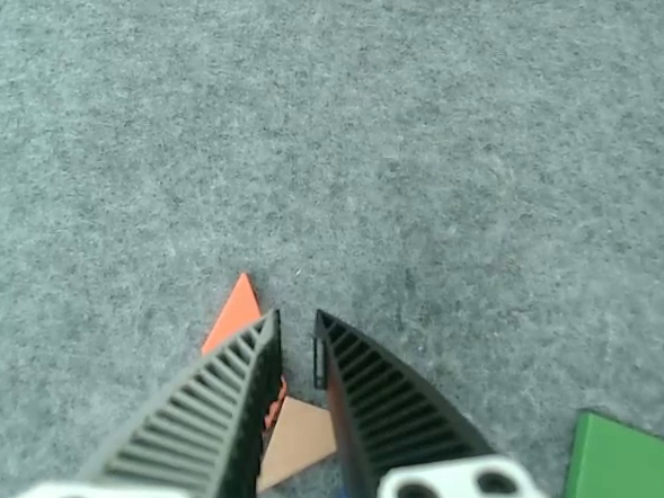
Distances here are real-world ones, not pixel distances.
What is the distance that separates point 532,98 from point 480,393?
6.01 inches

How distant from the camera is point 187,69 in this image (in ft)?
0.81

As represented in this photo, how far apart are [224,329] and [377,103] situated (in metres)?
0.13

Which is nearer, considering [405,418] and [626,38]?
[405,418]

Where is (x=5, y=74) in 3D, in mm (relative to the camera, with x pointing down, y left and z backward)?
(-80, 151, -238)

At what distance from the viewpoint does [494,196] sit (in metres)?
0.23

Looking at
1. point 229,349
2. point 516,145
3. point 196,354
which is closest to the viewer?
point 229,349

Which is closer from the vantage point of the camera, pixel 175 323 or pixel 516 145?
pixel 175 323

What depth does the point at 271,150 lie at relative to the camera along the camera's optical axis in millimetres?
233

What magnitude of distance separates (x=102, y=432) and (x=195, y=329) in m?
0.05

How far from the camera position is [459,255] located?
0.22 meters

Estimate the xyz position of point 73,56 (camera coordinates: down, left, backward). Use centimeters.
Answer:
(-9.1, 12.2, -24.6)

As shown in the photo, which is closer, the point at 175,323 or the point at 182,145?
the point at 175,323

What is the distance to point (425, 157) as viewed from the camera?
9.37 inches

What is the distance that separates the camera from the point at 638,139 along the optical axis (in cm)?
25.4

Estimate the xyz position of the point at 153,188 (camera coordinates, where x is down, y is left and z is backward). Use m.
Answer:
(-0.026, 0.076, -0.220)

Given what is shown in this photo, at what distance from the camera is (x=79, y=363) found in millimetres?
188

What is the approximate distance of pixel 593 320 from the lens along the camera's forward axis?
211 millimetres

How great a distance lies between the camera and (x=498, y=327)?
207mm

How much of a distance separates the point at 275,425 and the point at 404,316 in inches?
2.60

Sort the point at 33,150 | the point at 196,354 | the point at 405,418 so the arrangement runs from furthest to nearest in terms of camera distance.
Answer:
the point at 33,150 → the point at 196,354 → the point at 405,418

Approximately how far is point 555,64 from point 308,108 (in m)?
0.13
